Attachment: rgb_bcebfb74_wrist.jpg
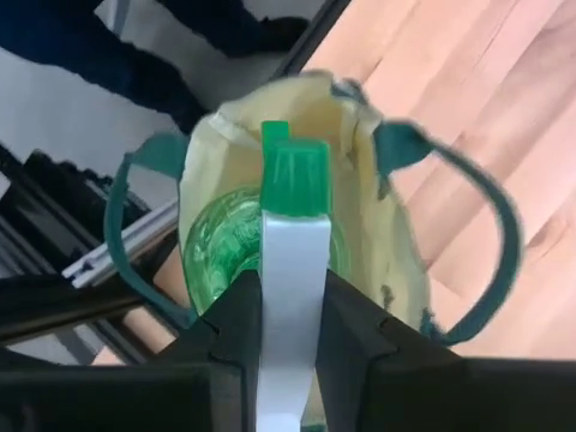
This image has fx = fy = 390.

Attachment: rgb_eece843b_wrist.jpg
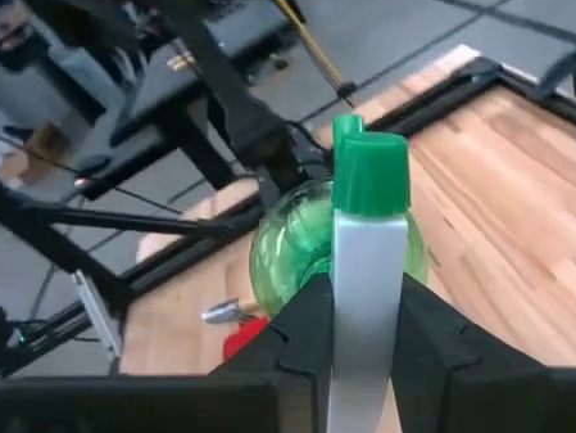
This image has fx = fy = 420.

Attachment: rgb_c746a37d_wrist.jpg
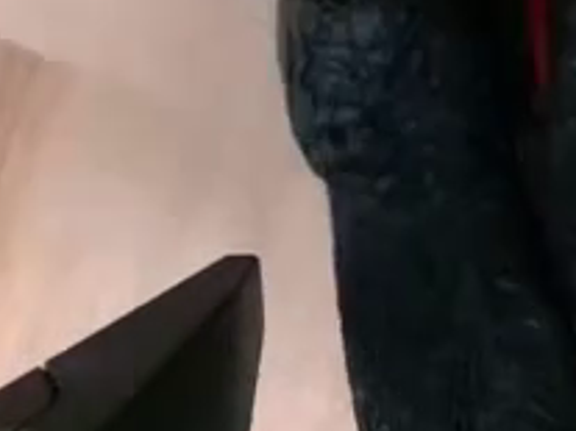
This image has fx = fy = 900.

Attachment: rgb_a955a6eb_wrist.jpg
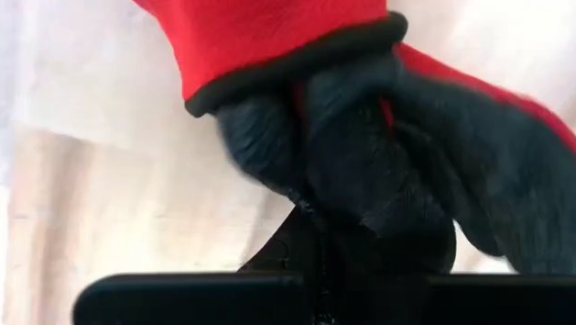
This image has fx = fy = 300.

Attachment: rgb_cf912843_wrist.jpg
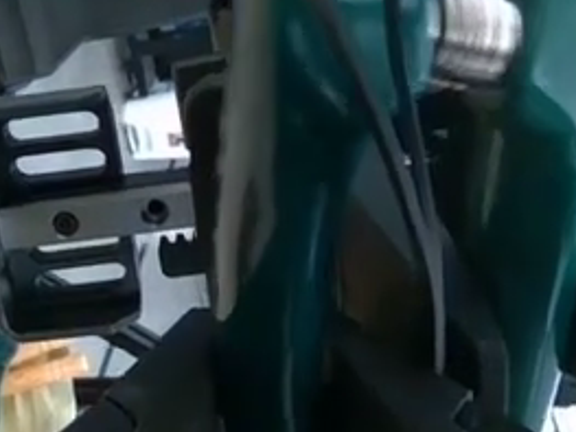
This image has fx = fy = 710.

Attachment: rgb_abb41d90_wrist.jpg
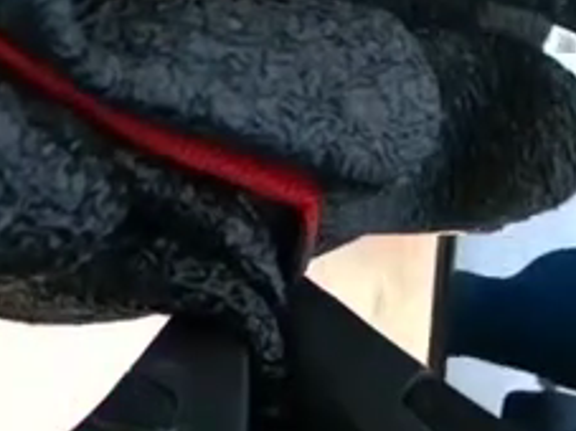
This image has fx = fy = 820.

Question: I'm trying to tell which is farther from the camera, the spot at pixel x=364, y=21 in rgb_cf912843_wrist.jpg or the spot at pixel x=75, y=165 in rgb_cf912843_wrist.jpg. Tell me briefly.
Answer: The spot at pixel x=75, y=165 in rgb_cf912843_wrist.jpg, by depth.

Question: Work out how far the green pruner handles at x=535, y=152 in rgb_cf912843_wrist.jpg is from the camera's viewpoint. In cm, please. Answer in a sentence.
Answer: The camera is 8.6 cm from the green pruner handles at x=535, y=152 in rgb_cf912843_wrist.jpg.

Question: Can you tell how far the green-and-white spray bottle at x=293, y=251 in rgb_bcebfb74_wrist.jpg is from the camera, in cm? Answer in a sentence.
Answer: It's 8.5 cm away.

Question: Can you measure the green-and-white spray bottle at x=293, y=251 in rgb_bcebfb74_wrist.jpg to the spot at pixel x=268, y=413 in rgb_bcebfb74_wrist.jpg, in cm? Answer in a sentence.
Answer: The distance is about 5.0 cm.

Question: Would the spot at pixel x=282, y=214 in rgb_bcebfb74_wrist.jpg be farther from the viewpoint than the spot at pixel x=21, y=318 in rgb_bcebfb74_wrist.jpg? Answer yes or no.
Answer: no

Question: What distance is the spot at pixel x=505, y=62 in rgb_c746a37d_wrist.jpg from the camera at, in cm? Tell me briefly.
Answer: Around 6.7 cm.

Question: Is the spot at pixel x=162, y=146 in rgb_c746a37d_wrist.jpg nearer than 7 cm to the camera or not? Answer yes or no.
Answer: no

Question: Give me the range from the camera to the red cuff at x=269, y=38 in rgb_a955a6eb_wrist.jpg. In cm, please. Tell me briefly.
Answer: Looks like 7.2 cm.

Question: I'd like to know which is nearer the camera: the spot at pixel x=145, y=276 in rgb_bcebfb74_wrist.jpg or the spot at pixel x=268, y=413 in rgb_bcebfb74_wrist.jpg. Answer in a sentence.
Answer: It looks like the spot at pixel x=268, y=413 in rgb_bcebfb74_wrist.jpg is nearer.

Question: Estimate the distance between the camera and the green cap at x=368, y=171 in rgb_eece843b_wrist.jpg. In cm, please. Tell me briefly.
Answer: Around 8.1 cm.

